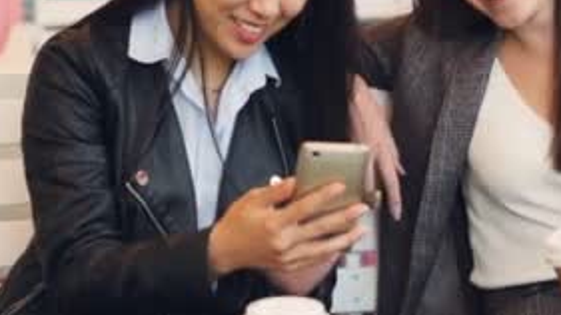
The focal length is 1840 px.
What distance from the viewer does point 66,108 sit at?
7.89 feet

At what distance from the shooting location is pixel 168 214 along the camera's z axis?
2.44 m

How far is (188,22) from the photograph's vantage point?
8.05 feet

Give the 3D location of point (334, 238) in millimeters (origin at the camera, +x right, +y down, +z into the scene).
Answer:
(61, 92, 2096)

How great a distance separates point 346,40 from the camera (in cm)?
252

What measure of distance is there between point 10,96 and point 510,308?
0.95 meters

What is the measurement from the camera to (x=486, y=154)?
264 centimetres

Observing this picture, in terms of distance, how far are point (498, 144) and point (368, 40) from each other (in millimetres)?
318

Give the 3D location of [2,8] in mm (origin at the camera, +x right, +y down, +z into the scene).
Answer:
(-810, -435, 5414)

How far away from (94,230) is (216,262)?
0.23 m

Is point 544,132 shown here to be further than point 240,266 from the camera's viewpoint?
Yes

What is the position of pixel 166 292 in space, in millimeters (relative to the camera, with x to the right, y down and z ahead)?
(-139, 164, 2265)

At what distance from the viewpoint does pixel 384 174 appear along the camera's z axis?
2.70 meters

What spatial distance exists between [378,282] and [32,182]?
705mm

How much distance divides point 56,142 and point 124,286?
9.0 inches

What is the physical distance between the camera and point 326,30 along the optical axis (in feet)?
8.25

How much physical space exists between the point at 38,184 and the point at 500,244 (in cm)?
67

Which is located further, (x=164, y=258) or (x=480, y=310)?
(x=480, y=310)

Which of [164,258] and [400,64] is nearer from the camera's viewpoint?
[164,258]

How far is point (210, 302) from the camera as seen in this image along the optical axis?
7.62 ft

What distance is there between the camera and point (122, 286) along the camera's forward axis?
2299 mm
